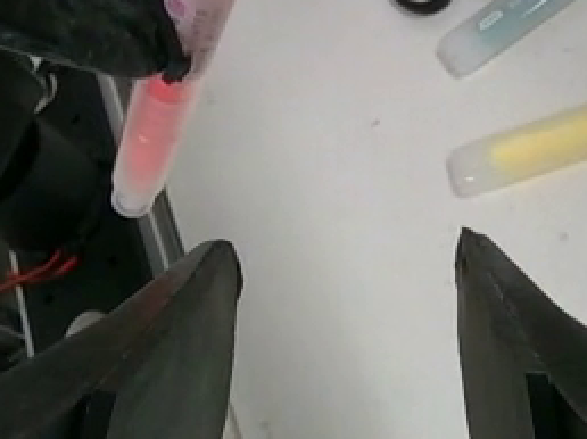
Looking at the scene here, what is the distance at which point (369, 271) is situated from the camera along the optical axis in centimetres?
41.3

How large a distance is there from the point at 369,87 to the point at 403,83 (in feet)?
0.060

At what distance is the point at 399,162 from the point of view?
42.8cm

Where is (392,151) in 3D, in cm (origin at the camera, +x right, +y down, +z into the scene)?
(4.8, -3.3, 43.2)

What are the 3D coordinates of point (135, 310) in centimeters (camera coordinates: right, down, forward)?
(-1.9, 1.1, 11.2)

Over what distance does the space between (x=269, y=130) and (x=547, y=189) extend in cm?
15.2

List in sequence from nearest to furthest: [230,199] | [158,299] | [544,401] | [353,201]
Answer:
1. [544,401]
2. [158,299]
3. [353,201]
4. [230,199]

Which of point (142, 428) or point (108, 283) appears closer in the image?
point (142, 428)

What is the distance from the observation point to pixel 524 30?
1.375 ft

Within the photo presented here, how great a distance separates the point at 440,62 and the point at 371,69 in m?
0.037

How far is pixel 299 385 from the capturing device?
1.339ft

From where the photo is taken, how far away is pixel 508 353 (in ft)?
0.306

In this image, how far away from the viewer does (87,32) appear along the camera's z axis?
0.119 m

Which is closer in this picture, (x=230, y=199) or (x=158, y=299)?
(x=158, y=299)

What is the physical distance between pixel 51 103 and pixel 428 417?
29.5 centimetres

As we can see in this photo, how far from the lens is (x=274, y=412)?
40.9 centimetres

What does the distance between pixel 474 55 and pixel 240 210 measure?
14.0 cm

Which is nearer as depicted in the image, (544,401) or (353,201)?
(544,401)

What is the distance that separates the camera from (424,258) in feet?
1.323

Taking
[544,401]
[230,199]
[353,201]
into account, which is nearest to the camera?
[544,401]

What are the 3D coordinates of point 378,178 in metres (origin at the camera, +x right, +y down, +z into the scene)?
(0.041, -0.020, 0.430)

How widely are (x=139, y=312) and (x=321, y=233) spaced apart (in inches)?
12.73

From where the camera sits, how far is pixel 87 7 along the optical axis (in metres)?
0.115
